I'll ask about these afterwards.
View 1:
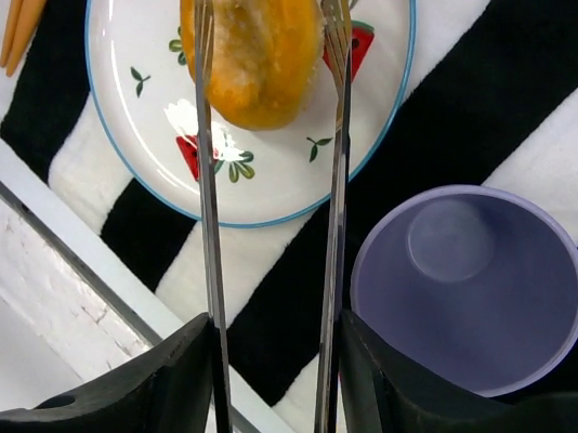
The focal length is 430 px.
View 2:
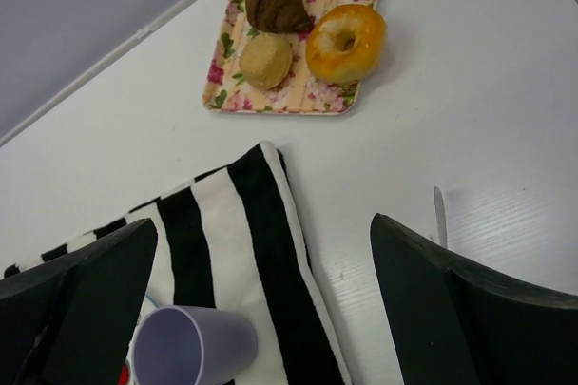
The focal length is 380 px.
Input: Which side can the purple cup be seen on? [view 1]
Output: Right.
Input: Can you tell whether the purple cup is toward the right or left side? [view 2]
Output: Left.
